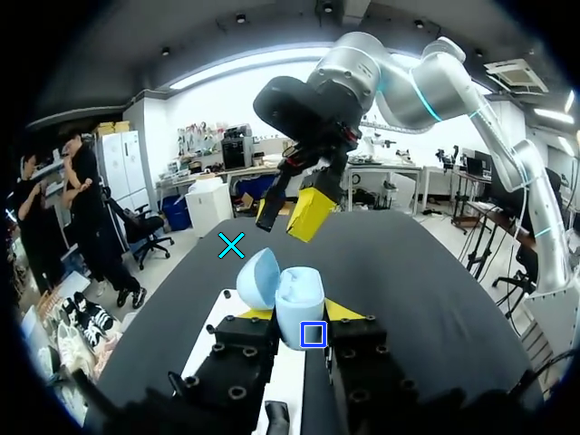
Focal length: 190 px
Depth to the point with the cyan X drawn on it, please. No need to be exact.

50 cm or so.

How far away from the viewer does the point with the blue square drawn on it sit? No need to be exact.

Roughly 9 cm from the viewpoint.

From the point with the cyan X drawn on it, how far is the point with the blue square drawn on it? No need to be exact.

Around 45 cm, point to point.

